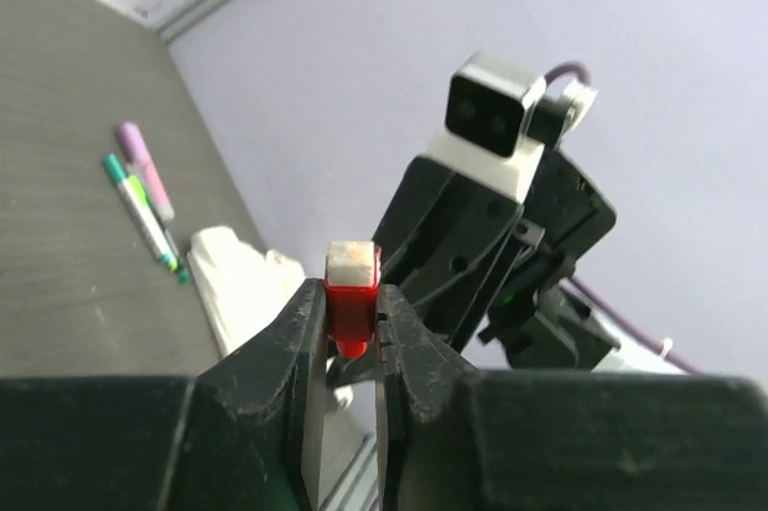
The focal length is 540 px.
- Suppose a depth-based mist overlay is applied to the picture. Which of the pink-purple pen seen at [143, 167] or the short red pen cap seen at [352, 301] would be hidden more by the mist?
- The pink-purple pen.
- Which direction, right or left, is a sideways-moving arm going if it passes over the green pen seen at [143, 210] before the short red pen cap seen at [352, 301]?
- Right.
- From the camera's view, is the claim 'the pink-purple pen seen at [143, 167] is not right of the short red pen cap seen at [352, 301]' mistaken?
- No.
- If air were blown at the green pen seen at [143, 210] from the photo's middle outward, which way would the green pen seen at [143, 210] be pushed, left or right?
- Left.
- With focus locked on the green pen seen at [143, 210], does the short red pen cap seen at [352, 301] sit in front of the focus or behind the focus?
- In front of the focus.
